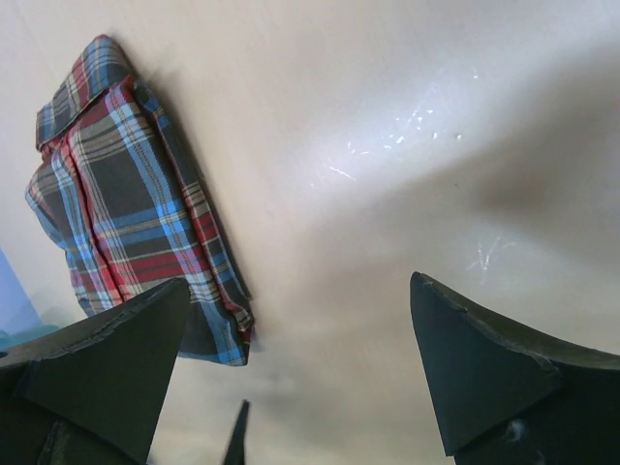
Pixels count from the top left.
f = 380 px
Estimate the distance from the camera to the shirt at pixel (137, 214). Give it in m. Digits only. 0.28
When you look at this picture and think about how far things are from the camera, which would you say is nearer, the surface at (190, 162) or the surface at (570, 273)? surface at (570, 273)
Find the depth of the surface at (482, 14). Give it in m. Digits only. 0.14
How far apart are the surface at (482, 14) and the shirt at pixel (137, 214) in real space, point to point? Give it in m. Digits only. 0.24
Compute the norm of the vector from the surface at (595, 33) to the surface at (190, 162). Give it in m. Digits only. 0.24
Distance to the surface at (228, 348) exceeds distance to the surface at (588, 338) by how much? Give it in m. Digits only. 0.13
